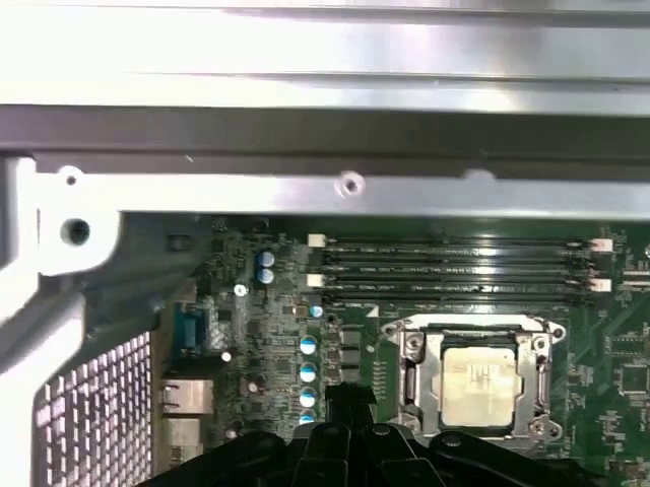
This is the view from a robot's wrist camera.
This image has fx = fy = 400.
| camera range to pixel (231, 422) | 0.226 m |
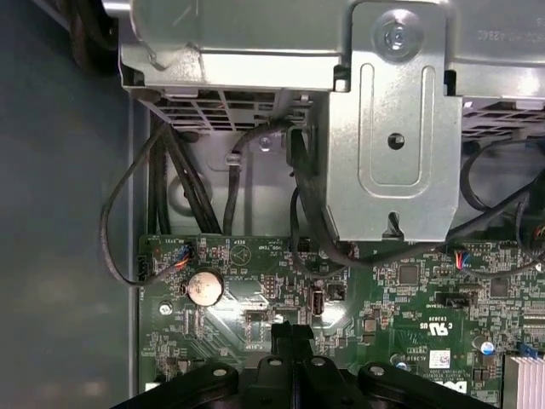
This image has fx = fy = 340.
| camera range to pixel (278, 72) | 0.121 m |
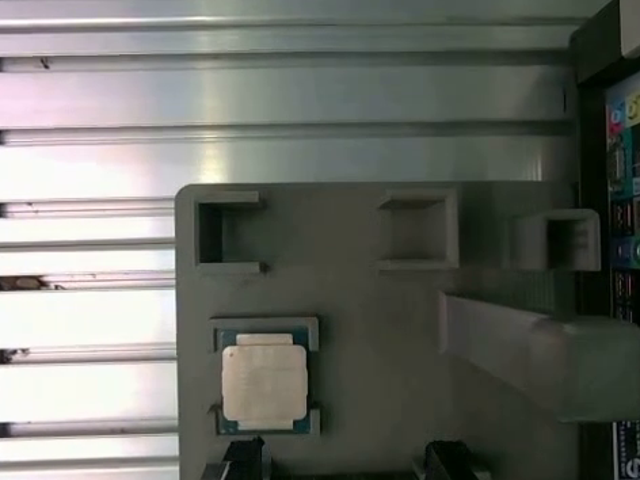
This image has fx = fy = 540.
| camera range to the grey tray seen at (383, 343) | 0.286 m |
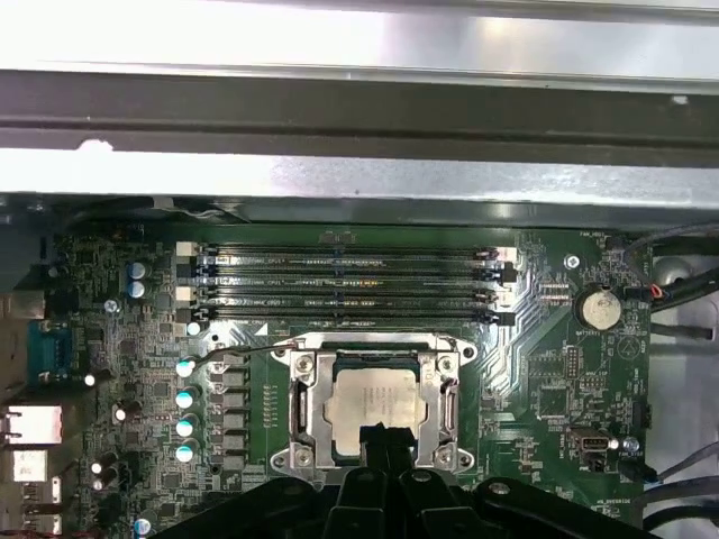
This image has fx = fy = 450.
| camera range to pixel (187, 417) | 0.219 m |
